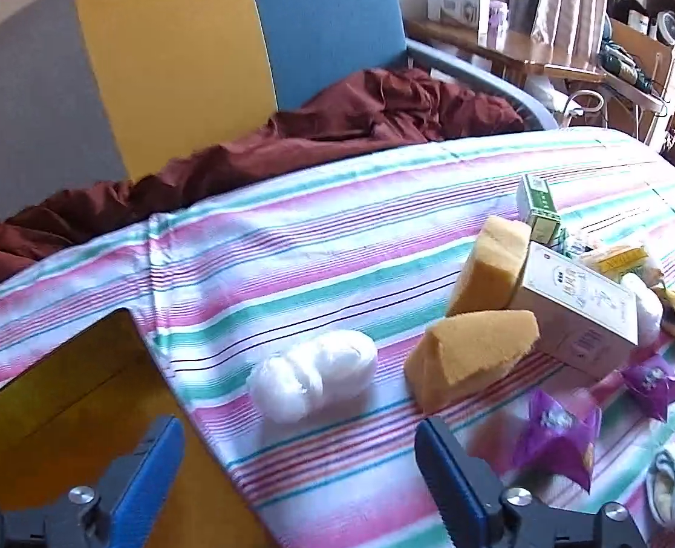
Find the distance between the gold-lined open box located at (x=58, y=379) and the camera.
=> Approximately 18.6 cm.
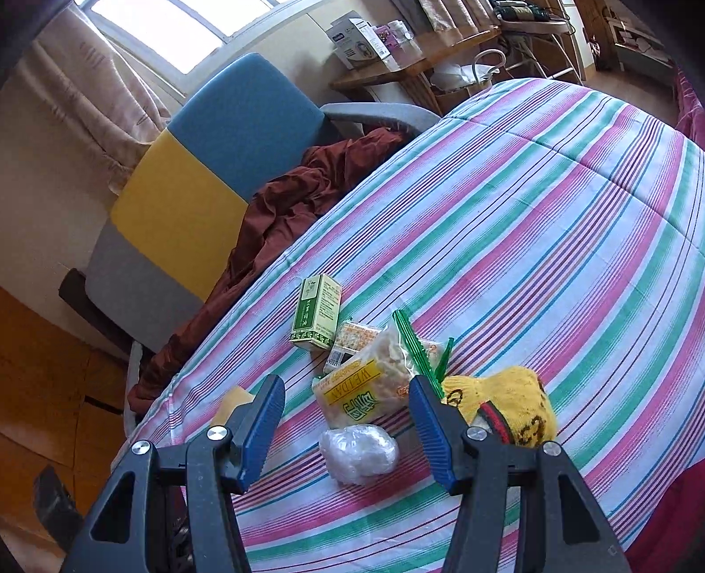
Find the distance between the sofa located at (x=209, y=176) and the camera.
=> Approximately 71.1 cm.
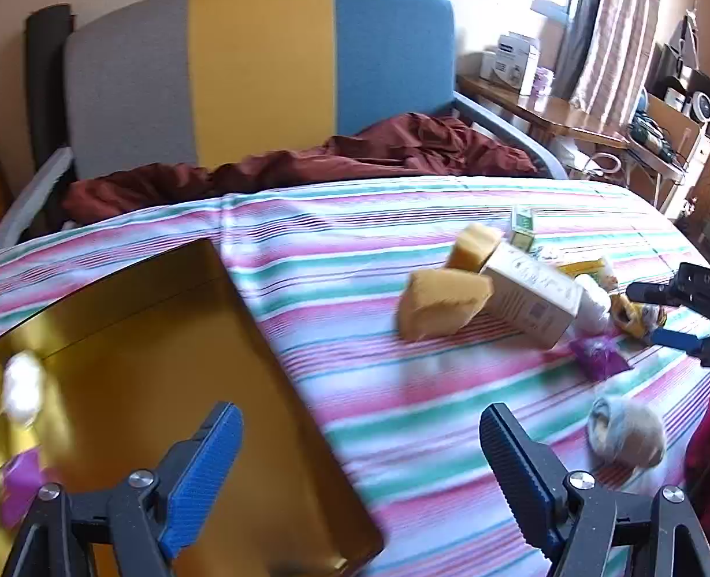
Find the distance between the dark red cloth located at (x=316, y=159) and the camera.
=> Approximately 48.0 cm.
